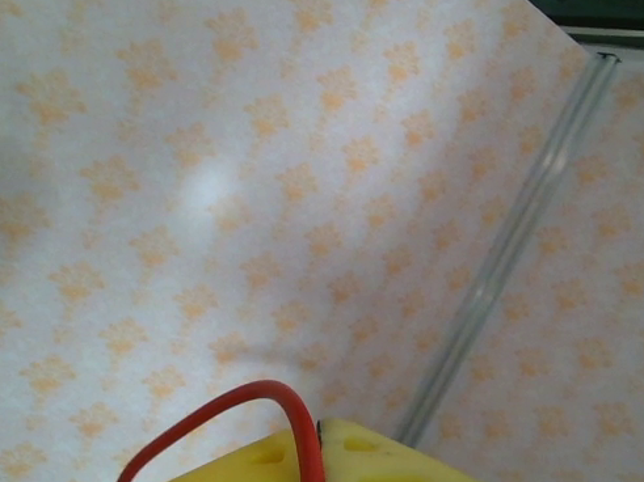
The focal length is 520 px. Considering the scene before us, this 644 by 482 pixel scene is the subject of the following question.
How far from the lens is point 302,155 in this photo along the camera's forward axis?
25.16 inches

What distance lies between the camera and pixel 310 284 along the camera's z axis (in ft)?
2.376

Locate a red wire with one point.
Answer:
(247, 390)

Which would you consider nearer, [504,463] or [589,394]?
[589,394]

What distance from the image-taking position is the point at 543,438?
77.1 centimetres

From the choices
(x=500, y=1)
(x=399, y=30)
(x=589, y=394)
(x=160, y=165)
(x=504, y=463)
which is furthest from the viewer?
(x=504, y=463)

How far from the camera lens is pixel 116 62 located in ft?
1.642

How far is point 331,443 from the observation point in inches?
3.15

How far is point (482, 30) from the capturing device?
0.693 m

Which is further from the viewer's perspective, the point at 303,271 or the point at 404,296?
the point at 404,296

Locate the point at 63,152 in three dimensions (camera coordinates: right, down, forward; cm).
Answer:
(-25.5, -8.7, 50.8)

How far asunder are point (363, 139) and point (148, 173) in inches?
10.80

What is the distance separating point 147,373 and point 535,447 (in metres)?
0.584

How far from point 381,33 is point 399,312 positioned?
0.424 m

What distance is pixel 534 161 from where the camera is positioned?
0.843m

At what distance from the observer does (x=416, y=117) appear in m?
0.700

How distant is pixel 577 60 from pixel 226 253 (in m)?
0.610

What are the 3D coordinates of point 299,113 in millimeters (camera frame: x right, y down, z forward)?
(-27, -151, 616)
